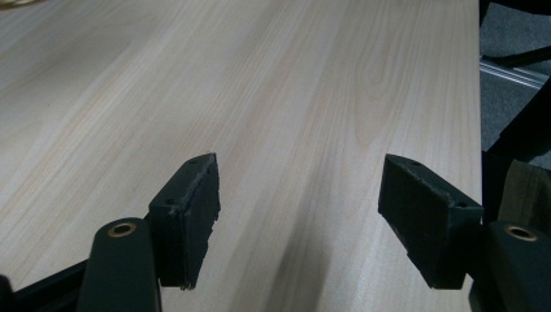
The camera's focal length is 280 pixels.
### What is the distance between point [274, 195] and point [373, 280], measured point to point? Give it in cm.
5.9

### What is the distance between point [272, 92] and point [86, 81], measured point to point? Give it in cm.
11.0

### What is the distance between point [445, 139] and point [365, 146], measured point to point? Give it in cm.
5.1

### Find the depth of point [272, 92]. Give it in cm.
17.4

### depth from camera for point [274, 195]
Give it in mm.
142

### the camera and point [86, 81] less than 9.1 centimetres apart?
nope

